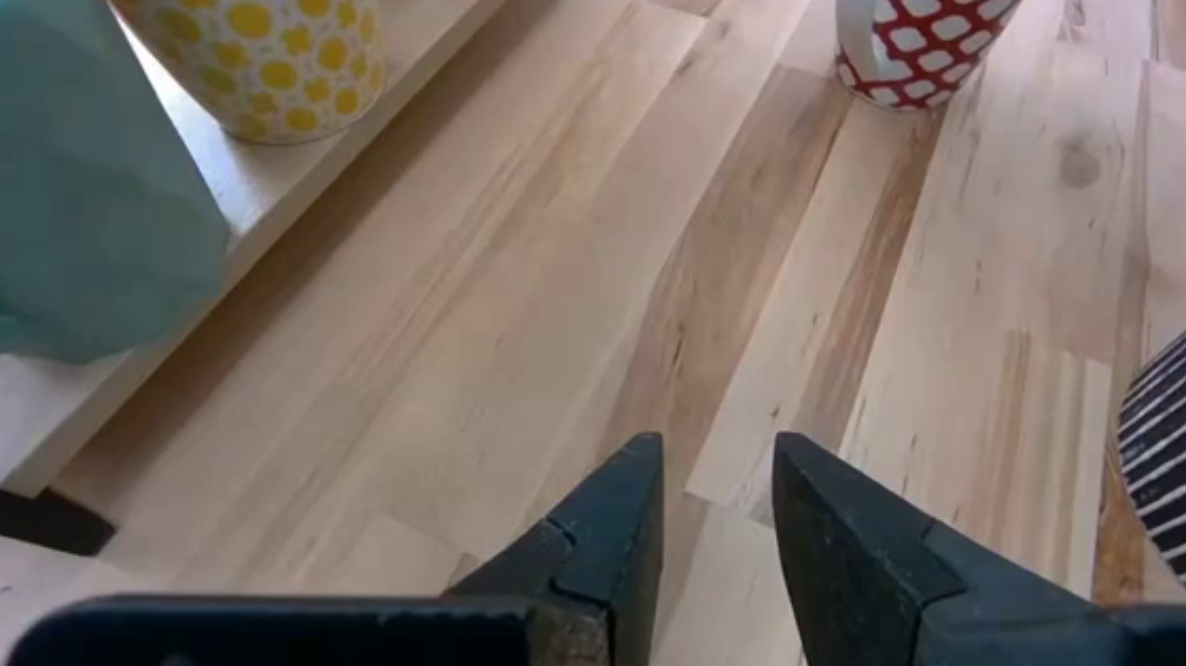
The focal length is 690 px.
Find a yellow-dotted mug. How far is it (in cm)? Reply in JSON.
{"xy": [257, 24], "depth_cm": 19.9}
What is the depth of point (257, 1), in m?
0.19
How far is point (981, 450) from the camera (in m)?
0.24
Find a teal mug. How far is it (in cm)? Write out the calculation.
Position in the image: (105, 232)
Endpoints: (105, 3), (105, 353)
Span in pixels = 353 − 3 = 350 px
Actual span ≈ 9.4 cm
Depth = focal length × actual span ÷ span in pixels = 690 × 9.4 ÷ 350 = 18.5 cm
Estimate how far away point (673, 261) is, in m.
0.28
